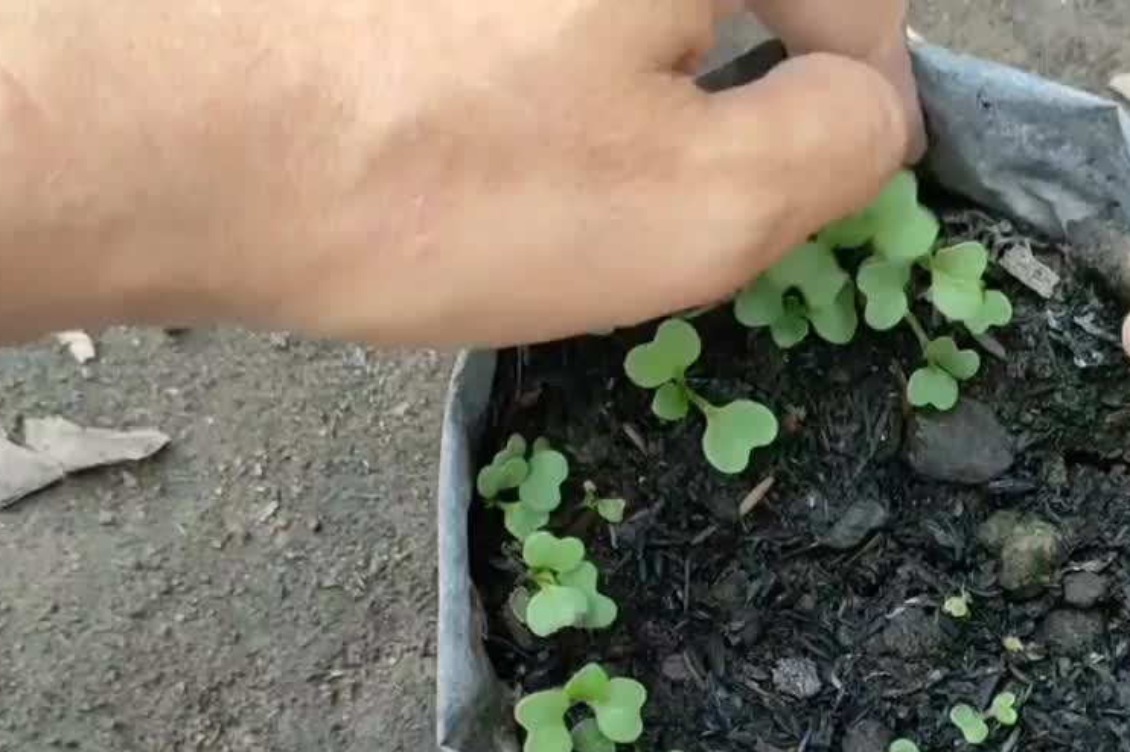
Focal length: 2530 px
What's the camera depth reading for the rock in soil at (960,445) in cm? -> around 47.9 centimetres
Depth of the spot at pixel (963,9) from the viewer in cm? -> around 67.1 centimetres
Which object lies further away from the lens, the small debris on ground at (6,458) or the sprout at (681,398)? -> the small debris on ground
